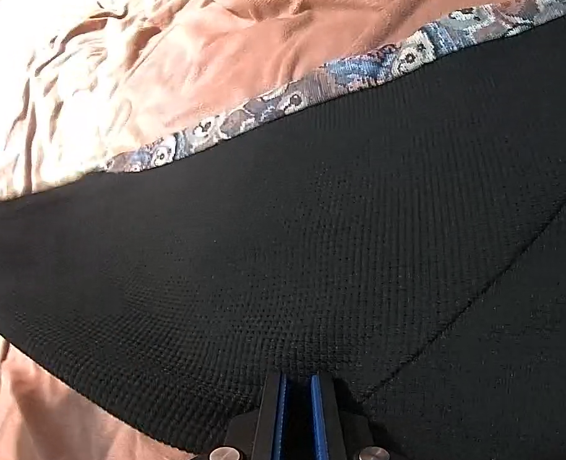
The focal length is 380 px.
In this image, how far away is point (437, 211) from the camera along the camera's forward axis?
0.119m

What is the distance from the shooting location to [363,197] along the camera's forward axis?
137mm

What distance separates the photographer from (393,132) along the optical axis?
148mm

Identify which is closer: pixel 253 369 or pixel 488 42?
pixel 253 369

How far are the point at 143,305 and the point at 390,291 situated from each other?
3.60 inches

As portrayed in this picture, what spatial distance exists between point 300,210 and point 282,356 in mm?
59

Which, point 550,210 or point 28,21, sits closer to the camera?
point 550,210

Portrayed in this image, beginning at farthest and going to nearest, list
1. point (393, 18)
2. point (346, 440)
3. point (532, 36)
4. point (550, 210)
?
1. point (393, 18)
2. point (532, 36)
3. point (550, 210)
4. point (346, 440)

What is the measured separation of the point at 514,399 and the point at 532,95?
11.0 centimetres

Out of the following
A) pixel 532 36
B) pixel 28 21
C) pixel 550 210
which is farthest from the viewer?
pixel 28 21

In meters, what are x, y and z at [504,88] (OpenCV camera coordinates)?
(0.086, -0.060, 0.126)

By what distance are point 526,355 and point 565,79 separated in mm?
108

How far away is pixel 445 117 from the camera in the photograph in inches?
5.38

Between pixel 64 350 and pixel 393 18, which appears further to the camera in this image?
pixel 393 18

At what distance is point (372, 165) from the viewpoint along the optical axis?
0.144m

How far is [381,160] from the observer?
5.63 inches

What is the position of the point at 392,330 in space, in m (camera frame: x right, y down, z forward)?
(0.032, 0.029, 0.105)

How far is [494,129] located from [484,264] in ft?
0.180

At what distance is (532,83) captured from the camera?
0.392 feet

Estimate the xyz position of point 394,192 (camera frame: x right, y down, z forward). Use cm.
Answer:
(3.9, -1.4, 13.2)

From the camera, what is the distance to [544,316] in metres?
0.083

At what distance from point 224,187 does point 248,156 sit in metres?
0.021

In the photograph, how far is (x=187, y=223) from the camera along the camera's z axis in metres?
0.170
